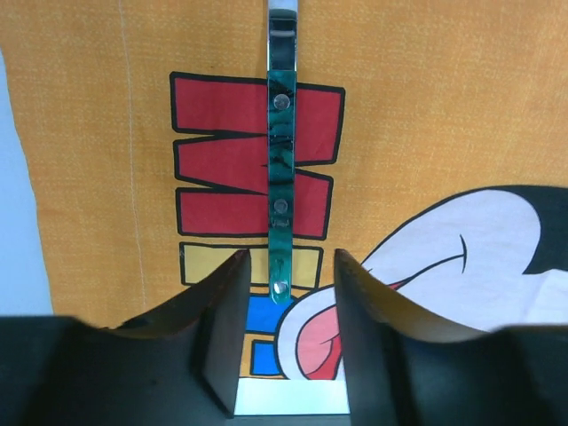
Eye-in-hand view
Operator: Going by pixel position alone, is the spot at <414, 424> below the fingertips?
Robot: Yes.
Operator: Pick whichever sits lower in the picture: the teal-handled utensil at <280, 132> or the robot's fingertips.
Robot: The robot's fingertips.
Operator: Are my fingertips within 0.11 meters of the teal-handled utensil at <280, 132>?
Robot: Yes.
